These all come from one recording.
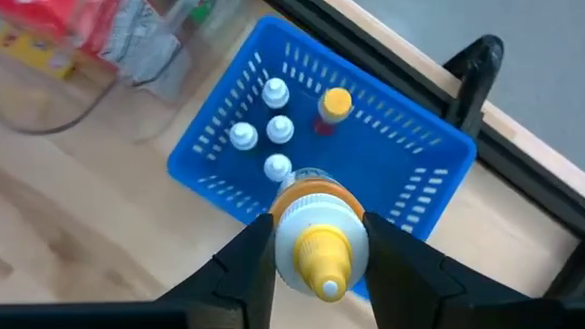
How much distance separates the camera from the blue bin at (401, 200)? ~25.5cm
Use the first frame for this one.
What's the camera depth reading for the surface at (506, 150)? ~25.0cm
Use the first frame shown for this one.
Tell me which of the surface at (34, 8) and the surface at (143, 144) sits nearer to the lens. the surface at (34, 8)
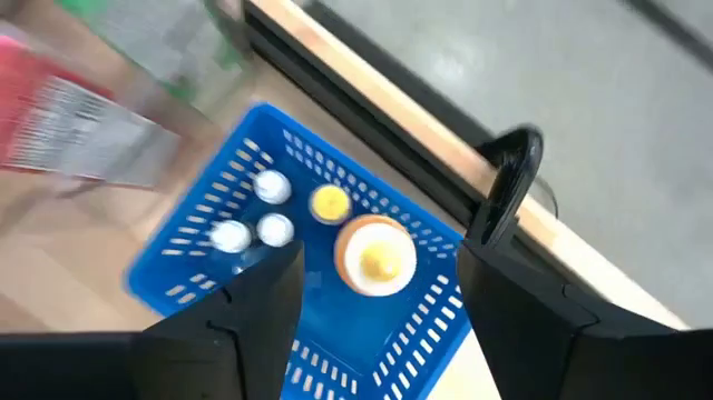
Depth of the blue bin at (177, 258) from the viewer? ~19.7cm
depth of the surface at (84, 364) ~3.6cm
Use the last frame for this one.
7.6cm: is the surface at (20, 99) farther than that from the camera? yes
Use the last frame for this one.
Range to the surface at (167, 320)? ~6.2cm
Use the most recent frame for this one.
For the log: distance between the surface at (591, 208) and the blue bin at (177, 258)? ~120.1cm
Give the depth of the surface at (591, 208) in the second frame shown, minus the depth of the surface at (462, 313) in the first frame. 103.3cm
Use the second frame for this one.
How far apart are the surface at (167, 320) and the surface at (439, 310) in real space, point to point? ~16.8cm
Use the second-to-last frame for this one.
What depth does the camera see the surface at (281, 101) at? ~23.0cm
